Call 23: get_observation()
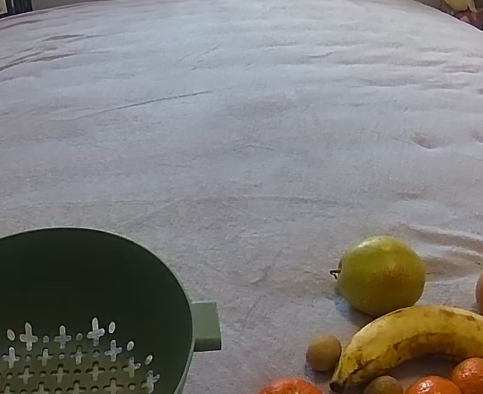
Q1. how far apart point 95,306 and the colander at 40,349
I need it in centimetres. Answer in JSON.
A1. {"result_cm": 5.5}

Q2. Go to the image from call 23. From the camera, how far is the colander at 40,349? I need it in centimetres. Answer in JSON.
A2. {"result_cm": 33.4}

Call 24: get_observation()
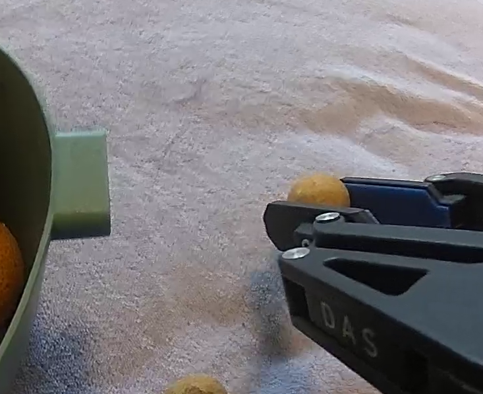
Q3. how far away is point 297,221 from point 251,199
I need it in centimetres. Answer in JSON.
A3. {"result_cm": 6.0}

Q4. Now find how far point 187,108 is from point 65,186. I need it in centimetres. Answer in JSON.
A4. {"result_cm": 14.2}

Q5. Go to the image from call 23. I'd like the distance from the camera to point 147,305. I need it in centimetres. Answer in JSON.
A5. {"result_cm": 31.5}

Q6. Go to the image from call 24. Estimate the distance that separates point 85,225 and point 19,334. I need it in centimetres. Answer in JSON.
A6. {"result_cm": 3.1}

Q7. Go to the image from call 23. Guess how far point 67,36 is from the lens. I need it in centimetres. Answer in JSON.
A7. {"result_cm": 112.4}

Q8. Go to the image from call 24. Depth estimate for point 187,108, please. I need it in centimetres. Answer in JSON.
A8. {"result_cm": 25.5}

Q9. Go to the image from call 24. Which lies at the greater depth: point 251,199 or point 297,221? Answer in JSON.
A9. {"result": "point 251,199"}

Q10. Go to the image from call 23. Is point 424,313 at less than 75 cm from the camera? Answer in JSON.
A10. {"result": true}

